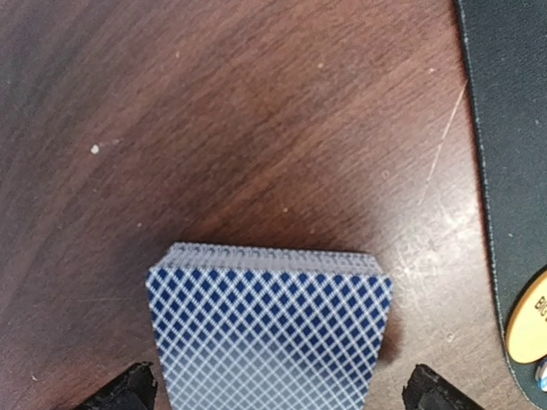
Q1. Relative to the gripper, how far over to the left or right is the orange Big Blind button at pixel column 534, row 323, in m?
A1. right 0.106

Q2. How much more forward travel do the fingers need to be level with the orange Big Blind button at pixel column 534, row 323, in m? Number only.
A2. 0.005

